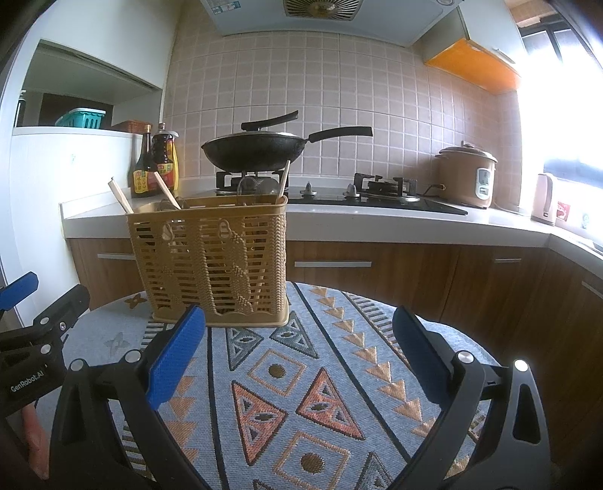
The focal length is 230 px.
lens-to-point (157, 219) distance	8 inches
point (429, 270) z-depth	17 inches
point (339, 279) depth (from camera)	17 inches
point (227, 353) camera range	9 inches
